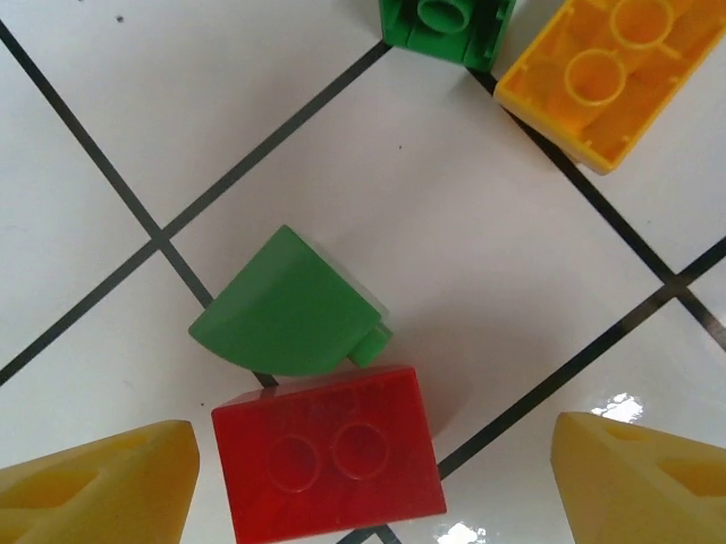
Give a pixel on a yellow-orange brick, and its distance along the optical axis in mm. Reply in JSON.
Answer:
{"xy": [607, 74], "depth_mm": 98}

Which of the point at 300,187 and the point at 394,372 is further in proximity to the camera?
the point at 300,187

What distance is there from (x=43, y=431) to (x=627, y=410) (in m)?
0.165

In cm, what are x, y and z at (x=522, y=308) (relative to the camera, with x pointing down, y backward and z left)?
(0.8, -11.8, -4.2)

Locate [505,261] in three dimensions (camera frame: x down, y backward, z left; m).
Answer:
(-0.004, -0.119, -0.038)

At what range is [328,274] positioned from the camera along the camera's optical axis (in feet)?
0.308

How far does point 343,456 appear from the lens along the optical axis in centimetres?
9.8

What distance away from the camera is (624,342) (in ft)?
0.376

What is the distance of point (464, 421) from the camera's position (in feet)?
0.388

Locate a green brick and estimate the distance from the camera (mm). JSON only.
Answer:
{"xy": [448, 28], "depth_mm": 112}

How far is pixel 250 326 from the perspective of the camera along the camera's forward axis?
0.096 m

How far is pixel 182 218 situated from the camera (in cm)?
13.0

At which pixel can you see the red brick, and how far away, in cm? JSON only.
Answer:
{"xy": [328, 452], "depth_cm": 9.9}

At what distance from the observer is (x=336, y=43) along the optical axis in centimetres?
12.7

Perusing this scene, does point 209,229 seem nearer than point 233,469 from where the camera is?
No

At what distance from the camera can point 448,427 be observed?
119 mm

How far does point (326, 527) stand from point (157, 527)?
0.036 metres

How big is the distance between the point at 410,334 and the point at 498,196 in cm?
4.4

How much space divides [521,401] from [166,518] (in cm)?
8.6
